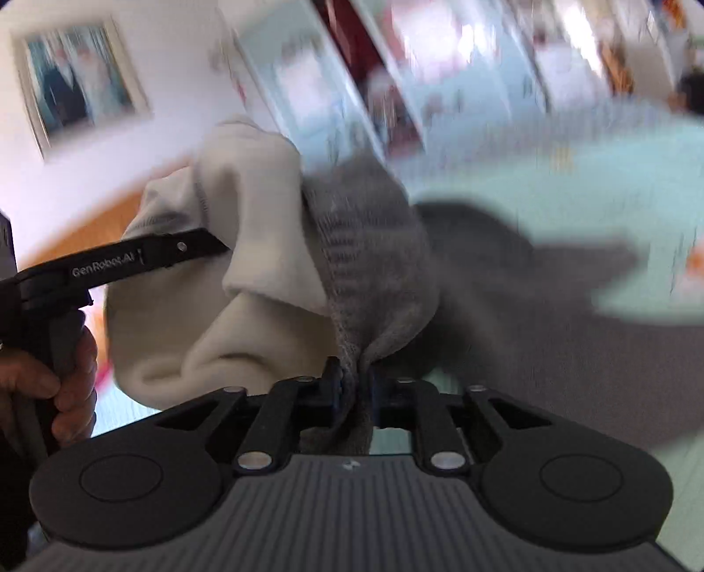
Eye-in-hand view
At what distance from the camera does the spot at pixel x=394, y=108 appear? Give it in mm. 2186 mm
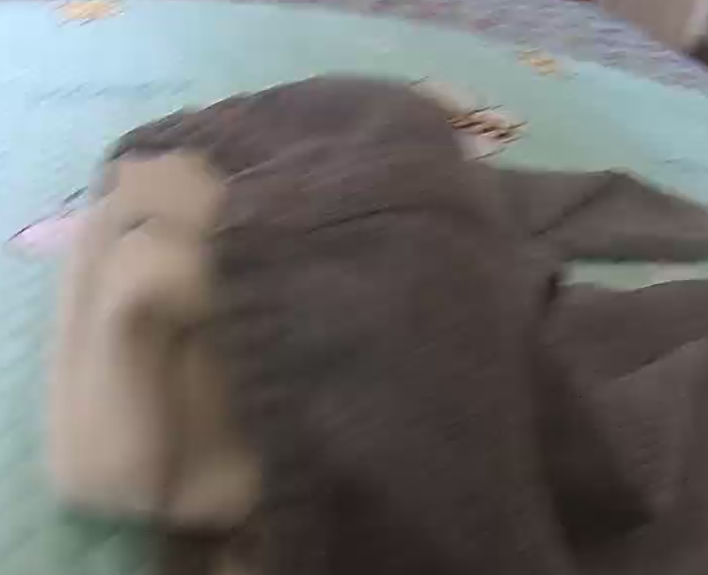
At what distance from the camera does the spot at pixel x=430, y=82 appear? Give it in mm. 694 mm
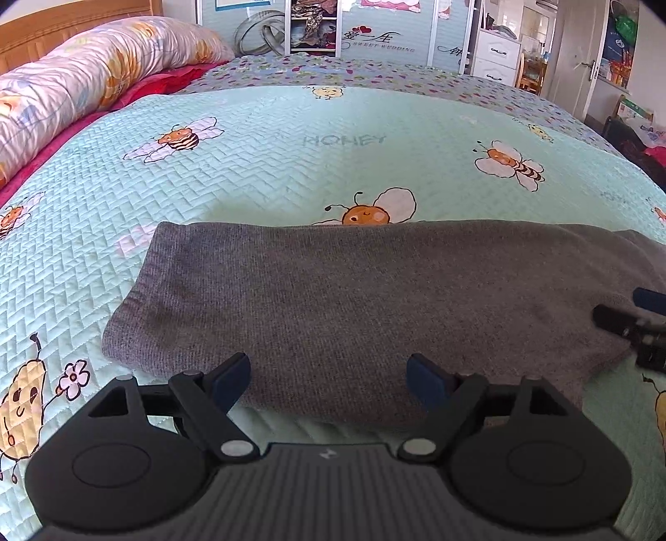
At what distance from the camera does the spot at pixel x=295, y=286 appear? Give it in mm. 216 mm
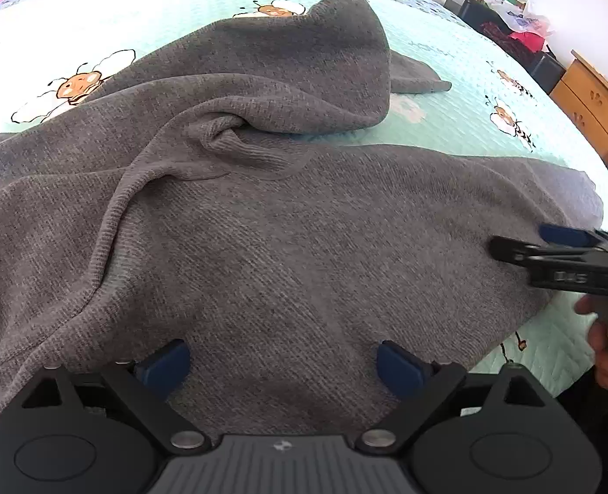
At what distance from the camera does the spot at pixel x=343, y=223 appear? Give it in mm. 192 mm
